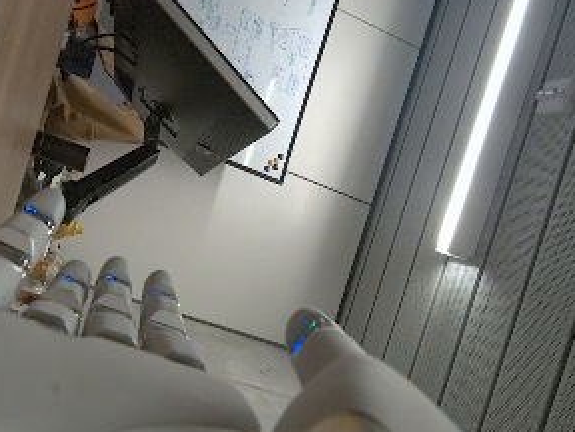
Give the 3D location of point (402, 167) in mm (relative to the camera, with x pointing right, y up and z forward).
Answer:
(596, 243, 2609)

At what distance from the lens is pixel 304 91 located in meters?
2.267

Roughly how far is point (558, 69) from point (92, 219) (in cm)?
209.5

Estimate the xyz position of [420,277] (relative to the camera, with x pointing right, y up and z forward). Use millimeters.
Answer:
(592, -268, 2221)

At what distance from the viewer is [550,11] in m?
2.032

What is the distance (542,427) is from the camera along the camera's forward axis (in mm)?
1556

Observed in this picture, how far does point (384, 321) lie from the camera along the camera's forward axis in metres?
2.339

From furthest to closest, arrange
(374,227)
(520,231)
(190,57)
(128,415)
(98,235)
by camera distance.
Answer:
(374,227) > (98,235) > (520,231) > (190,57) > (128,415)

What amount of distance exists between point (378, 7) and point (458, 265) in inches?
56.14

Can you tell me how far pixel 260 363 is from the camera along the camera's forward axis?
6.945 ft

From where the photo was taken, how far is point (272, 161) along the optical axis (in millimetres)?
2238

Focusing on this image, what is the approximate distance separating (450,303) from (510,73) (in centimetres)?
88.5

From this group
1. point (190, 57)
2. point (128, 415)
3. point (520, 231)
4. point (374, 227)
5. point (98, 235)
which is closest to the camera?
point (128, 415)

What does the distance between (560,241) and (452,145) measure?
73.5 centimetres

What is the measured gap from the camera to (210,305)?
95.94 inches

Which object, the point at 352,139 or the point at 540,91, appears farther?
the point at 352,139

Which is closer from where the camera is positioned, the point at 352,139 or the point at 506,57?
the point at 506,57

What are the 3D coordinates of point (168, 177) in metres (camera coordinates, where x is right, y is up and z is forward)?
(-0.646, 0.192, 2.295)

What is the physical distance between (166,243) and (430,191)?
1354 millimetres

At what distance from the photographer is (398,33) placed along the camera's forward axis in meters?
2.716

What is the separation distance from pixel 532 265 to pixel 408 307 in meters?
0.592

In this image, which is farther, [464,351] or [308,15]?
[308,15]

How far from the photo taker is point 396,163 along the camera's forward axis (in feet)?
8.747
